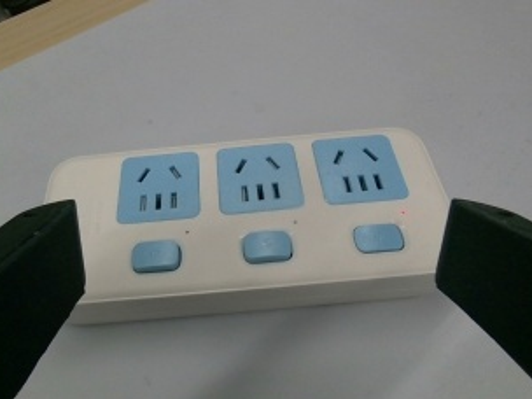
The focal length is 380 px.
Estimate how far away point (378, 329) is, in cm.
15.4
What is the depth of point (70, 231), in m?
0.087
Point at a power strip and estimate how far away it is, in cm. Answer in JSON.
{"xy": [287, 223], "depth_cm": 14.9}
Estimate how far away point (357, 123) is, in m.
0.213
